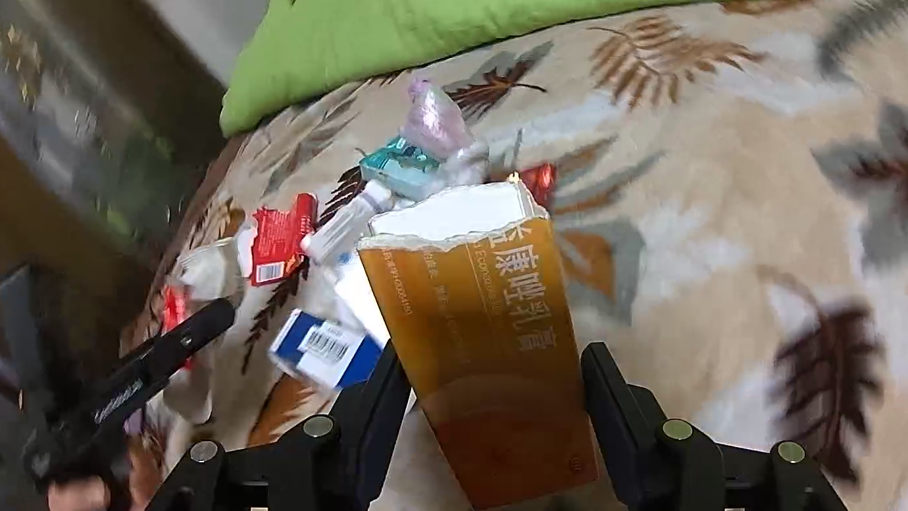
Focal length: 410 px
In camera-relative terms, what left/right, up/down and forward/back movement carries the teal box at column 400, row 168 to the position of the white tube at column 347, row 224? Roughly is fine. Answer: Left 1 cm, down 4 cm, back 8 cm.
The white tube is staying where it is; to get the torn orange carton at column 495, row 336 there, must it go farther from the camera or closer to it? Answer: Farther.
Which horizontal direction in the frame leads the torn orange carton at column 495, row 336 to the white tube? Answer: Left.
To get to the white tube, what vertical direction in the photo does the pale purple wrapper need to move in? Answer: Down.
